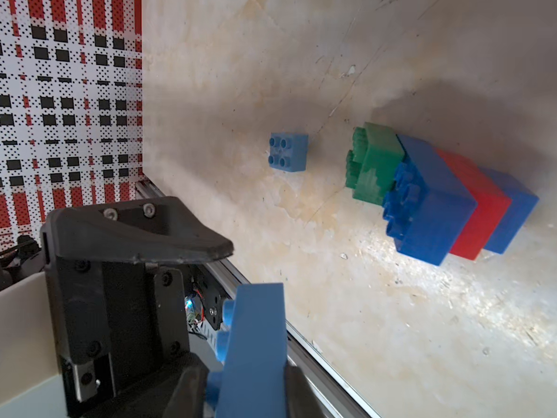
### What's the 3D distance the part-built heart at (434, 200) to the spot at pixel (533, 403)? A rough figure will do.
About 6 in.

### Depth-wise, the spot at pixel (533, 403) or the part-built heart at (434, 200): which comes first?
The part-built heart at (434, 200).

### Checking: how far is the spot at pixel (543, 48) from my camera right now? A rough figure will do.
About 7 in.

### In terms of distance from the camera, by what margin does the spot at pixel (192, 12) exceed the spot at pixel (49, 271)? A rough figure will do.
About 12 in.

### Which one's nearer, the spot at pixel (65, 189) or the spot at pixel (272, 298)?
The spot at pixel (272, 298).

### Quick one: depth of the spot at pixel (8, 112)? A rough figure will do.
About 21 in.

